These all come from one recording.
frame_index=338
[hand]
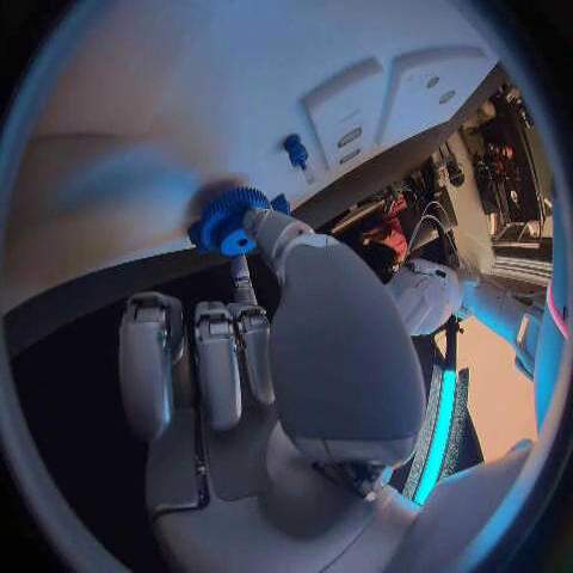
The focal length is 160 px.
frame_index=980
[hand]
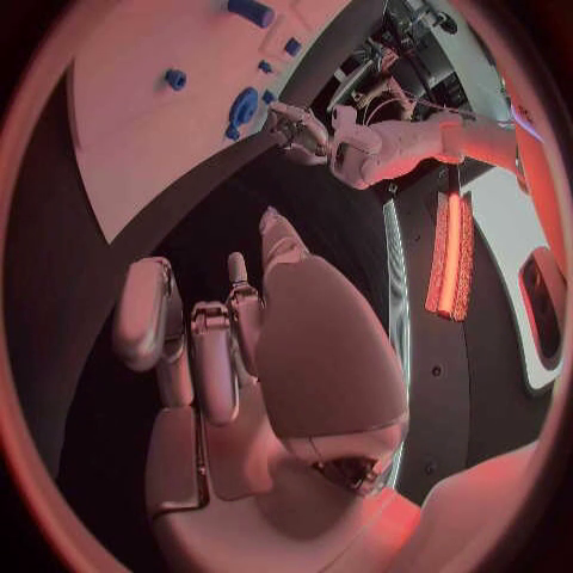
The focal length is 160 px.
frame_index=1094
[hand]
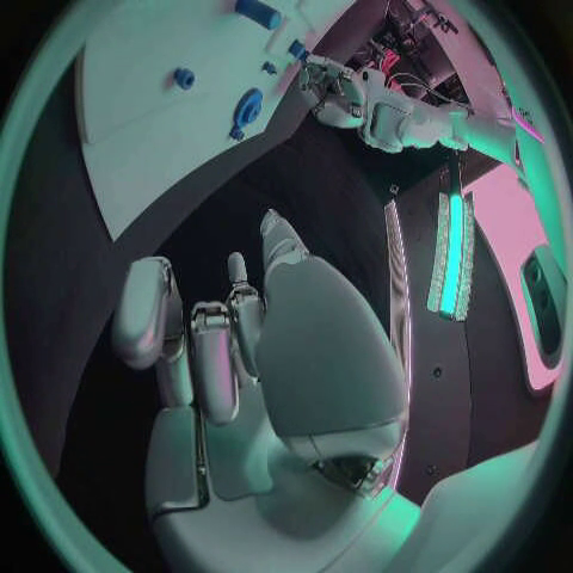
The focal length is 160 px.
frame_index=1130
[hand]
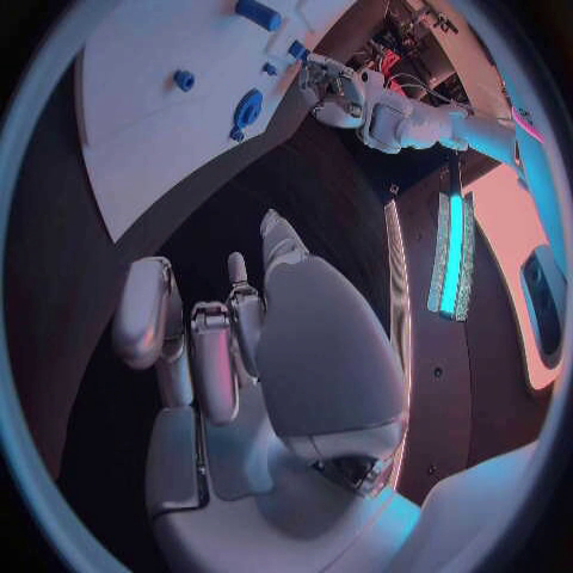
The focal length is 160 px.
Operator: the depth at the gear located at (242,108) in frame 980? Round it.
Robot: approximately 19 cm
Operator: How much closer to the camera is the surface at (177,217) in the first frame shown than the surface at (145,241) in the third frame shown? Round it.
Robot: 9 cm
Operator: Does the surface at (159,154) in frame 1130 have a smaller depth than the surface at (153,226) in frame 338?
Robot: no
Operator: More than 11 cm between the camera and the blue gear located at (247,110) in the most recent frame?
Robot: yes
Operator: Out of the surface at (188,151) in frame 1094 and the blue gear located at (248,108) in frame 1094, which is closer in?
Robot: the surface at (188,151) in frame 1094
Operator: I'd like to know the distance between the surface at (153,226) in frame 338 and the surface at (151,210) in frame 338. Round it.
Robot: approximately 2 cm
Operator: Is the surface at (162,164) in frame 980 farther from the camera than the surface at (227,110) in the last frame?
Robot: no
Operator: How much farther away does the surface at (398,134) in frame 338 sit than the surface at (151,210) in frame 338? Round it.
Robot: approximately 5 cm
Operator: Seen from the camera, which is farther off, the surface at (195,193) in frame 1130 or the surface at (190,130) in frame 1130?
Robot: the surface at (195,193) in frame 1130
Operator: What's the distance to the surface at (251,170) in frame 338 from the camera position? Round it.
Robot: approximately 12 cm
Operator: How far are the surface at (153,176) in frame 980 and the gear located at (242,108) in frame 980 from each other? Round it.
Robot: approximately 16 cm
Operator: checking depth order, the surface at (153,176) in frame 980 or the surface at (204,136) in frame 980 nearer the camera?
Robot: the surface at (153,176) in frame 980
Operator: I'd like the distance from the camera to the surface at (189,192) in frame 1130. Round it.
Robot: approximately 26 cm
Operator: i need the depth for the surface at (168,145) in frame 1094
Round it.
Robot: approximately 13 cm
